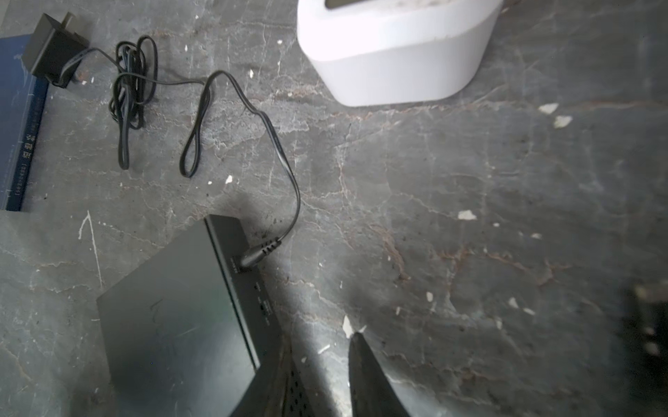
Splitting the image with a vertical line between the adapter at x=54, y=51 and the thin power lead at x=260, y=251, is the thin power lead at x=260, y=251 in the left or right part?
Right
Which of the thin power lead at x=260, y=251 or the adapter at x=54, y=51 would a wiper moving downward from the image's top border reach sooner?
The adapter
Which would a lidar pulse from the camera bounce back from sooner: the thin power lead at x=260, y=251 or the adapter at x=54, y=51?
The thin power lead
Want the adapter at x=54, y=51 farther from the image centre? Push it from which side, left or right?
Right
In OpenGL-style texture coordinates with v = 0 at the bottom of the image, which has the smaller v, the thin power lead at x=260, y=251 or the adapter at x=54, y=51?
The thin power lead
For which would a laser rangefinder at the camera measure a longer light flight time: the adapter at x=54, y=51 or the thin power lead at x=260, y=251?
The adapter
